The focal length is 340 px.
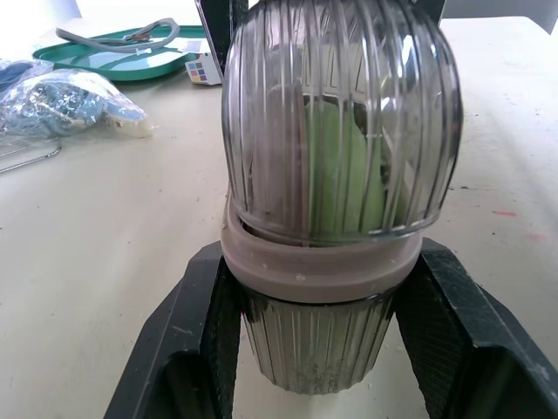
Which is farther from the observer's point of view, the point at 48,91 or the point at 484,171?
the point at 48,91

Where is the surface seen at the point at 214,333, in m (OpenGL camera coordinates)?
(-0.012, -0.022, -0.062)

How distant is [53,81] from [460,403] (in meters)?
0.35

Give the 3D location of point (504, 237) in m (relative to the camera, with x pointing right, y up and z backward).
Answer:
(0.113, -0.015, -0.171)

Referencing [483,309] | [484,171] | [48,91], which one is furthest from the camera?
[48,91]

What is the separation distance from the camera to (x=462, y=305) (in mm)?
60

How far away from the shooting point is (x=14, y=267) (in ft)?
0.57

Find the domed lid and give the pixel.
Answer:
[341,132]

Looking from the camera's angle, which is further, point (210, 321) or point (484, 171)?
point (484, 171)

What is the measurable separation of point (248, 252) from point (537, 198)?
0.646 feet

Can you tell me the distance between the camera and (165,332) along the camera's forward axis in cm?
6.0

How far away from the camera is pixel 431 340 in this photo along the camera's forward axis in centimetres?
6.6

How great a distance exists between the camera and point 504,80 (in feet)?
1.08

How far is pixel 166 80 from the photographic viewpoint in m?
0.39

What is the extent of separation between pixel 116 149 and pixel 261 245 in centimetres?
24.7

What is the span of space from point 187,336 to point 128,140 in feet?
0.84

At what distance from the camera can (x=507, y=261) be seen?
0.522 feet

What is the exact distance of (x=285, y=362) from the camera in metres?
0.09
